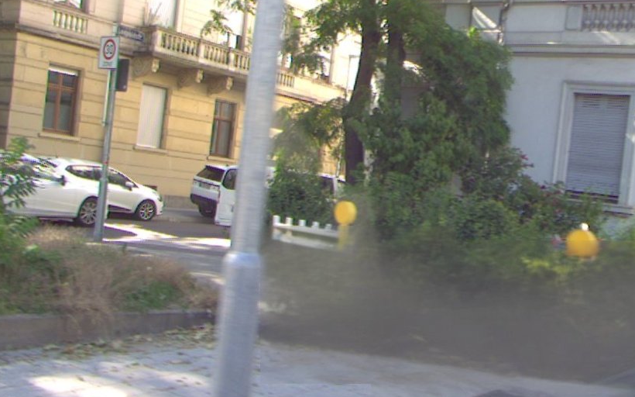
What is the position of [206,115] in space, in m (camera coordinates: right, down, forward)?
(-3.90, -2.87, 28.98)

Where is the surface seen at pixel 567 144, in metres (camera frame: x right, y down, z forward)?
(4.42, -0.92, 13.07)

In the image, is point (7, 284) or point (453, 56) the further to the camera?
point (453, 56)

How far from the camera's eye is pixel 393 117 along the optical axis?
11909 millimetres

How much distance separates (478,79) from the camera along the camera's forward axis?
11.5 meters

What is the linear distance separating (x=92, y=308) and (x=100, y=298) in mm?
187

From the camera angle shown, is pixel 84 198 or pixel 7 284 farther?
pixel 84 198

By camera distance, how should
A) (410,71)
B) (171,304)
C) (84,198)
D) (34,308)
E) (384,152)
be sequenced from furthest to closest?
1. (84,198)
2. (410,71)
3. (384,152)
4. (171,304)
5. (34,308)

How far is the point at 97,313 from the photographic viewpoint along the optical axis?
22.4 feet

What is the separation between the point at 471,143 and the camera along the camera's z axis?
41.3 ft

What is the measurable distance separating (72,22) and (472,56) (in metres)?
17.1

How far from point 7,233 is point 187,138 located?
71.5 feet

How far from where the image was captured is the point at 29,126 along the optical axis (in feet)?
81.7

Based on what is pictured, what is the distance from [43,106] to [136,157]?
3285mm

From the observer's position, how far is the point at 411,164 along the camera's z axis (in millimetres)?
12602

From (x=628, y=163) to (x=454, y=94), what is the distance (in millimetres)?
3180

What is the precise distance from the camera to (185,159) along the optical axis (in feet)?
93.6

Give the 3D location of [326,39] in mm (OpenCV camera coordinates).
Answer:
(184, -2530, 12934)

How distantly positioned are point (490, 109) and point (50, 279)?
806 centimetres

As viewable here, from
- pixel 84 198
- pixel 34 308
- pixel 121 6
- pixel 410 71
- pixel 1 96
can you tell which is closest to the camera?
pixel 34 308

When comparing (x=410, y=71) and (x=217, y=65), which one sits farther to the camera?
(x=217, y=65)

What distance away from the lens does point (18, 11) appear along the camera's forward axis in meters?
24.6

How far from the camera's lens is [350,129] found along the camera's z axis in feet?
44.5
